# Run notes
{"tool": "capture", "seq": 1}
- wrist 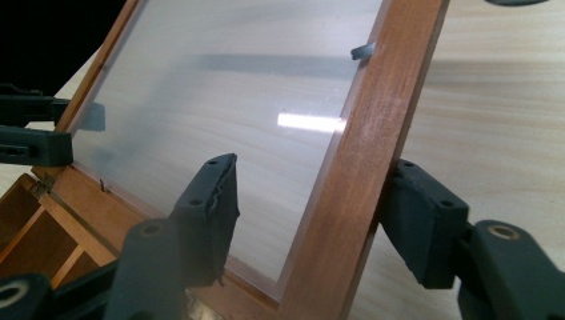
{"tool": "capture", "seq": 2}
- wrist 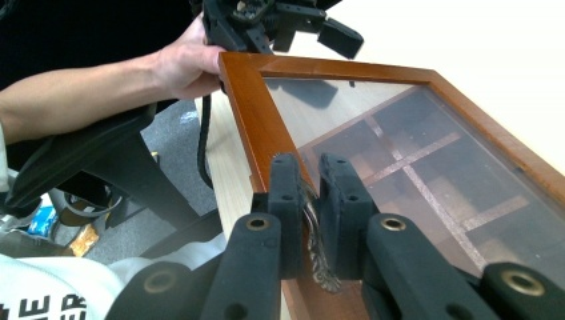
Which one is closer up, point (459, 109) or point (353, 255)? point (353, 255)
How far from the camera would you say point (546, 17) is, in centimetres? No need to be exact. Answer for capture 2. ~32 cm
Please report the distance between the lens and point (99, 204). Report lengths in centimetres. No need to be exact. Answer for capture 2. ~146 cm
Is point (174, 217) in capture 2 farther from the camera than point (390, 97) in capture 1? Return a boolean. true
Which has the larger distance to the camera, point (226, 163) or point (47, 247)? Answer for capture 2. point (47, 247)
